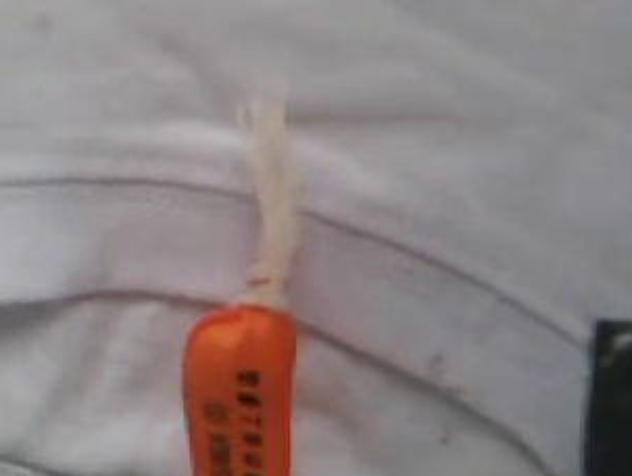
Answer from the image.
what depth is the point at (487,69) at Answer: ~13 centimetres.
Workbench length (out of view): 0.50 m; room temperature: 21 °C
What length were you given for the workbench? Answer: The workbench's length was given as 0.50 m.
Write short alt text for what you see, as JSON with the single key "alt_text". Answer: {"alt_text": "An orange item with dark printing and a pale frayed strand at its top, lying on wrinkled whitish fabric."}
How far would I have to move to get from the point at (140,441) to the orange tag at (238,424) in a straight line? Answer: ~3 centimetres.
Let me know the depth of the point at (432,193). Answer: ~14 centimetres.
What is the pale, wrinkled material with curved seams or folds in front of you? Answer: Whitish cloth
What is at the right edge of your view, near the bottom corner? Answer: A black, straight-edged object
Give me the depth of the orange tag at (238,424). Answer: ~13 centimetres.
